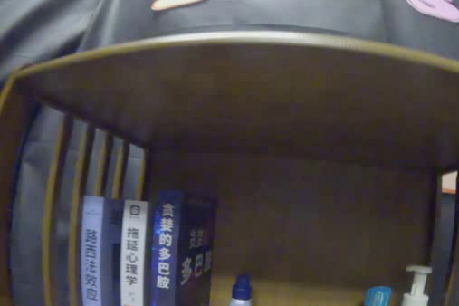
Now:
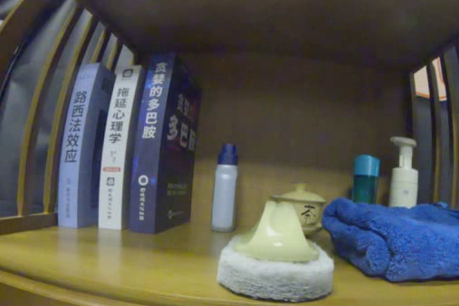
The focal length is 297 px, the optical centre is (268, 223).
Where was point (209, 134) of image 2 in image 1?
[225, 249]
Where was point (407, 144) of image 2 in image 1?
[422, 273]
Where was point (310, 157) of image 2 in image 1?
[325, 274]
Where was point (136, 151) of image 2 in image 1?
[152, 297]
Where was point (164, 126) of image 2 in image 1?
[177, 274]
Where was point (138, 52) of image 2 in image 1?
[148, 150]
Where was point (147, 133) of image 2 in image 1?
[161, 283]
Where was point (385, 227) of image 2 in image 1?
out of view
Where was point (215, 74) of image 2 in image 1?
[231, 180]
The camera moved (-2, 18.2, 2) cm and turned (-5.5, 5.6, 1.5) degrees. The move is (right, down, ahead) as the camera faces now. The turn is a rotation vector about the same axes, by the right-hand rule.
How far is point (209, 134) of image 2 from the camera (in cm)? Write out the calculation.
In image 1: (225, 249)
Lens distortion: too large to triangulate
Estimated depth ≈ 49.3 cm
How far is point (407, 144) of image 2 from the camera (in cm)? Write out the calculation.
In image 1: (422, 273)
Lens distortion: too large to triangulate
Estimated depth ≈ 41.3 cm
